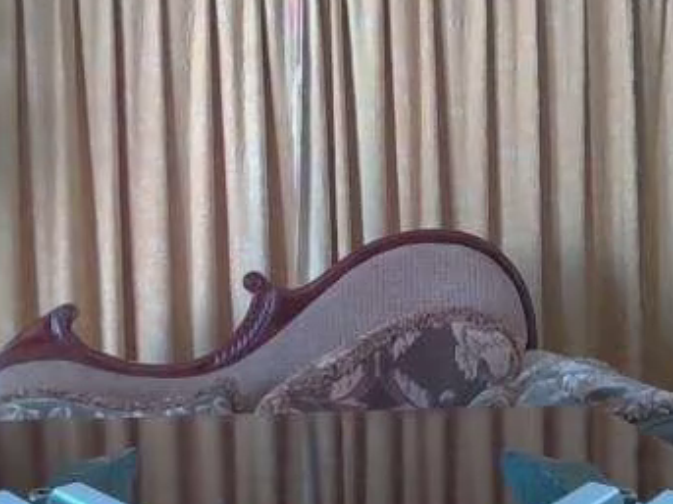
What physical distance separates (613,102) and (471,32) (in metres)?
0.57

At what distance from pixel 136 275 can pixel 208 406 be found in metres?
0.91

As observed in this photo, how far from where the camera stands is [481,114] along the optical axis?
285.3 centimetres

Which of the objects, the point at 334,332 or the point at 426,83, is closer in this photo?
the point at 334,332

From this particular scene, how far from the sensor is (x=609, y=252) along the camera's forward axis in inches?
112.89

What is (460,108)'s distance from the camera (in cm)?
285.2

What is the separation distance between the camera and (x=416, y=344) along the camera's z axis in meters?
1.99

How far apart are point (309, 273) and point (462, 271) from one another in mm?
705

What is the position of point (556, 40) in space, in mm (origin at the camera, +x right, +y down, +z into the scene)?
(790, -764, 2867)

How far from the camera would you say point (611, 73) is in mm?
2878

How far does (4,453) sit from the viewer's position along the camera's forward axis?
2.827ft

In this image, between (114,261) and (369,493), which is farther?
(114,261)

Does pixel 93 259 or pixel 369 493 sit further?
pixel 93 259

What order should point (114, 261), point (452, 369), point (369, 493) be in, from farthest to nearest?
point (114, 261) → point (452, 369) → point (369, 493)

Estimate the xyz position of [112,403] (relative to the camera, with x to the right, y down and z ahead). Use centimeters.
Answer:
(-60.3, 40.8, 201.9)

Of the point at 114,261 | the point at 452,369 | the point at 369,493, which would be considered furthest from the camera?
the point at 114,261

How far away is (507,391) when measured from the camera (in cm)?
180.9

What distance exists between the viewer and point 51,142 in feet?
8.94

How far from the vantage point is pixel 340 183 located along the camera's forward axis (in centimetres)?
279.9

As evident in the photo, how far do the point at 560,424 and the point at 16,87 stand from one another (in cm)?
240.0

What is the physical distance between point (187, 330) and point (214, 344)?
0.11 metres

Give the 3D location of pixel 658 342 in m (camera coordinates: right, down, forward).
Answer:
(1.170, 0.333, 2.865)

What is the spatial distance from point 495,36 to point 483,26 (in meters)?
0.06
